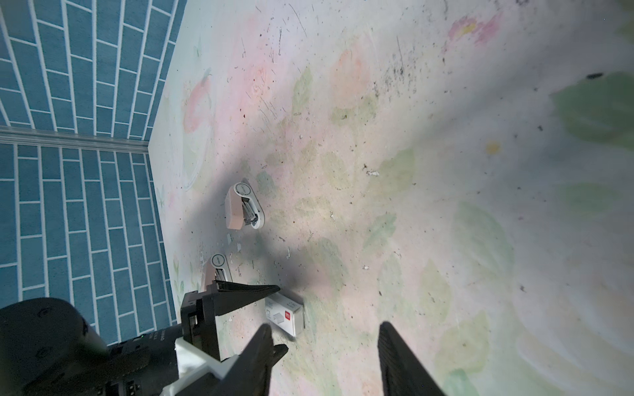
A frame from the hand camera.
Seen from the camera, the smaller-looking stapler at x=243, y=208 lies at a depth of 306 millimeters.
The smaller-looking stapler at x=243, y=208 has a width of 44 millimeters.
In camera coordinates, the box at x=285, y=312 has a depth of 266 millimeters.
